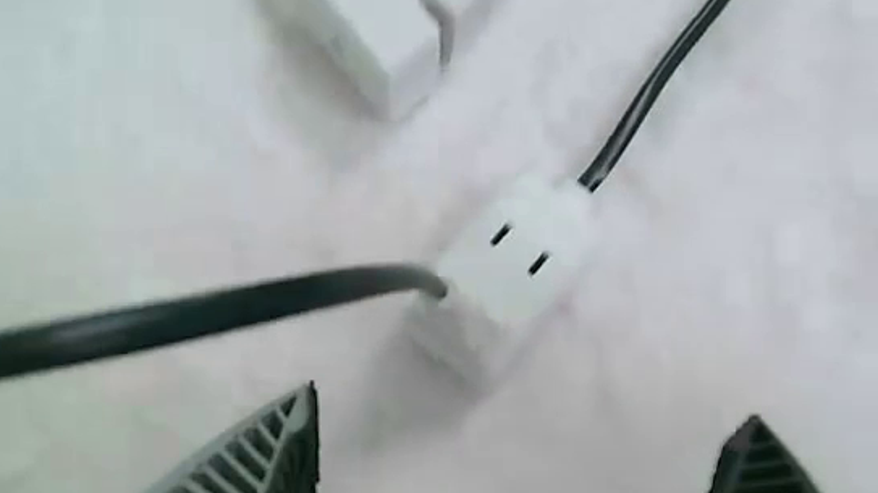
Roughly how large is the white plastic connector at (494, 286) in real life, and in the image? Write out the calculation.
Real span ≈ 5.8 cm
Opposite edges: (439, 359), (573, 183)
Span in pixels = √((573 - 439)² + (359 - 183)²) = 221 px
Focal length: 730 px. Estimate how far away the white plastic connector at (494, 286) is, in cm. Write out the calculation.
Distance from the camera = focal length × real span / span in pixels = 730 × 5.8 / 221 = 19.2 cm
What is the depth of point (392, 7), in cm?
19.7
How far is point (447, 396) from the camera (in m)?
0.193
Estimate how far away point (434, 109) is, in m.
0.216
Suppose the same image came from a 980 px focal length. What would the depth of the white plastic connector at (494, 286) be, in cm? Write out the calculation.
Distance from the camera = focal length × real span / span in pixels = 980 × 5.8 / 221 = 25.7 cm
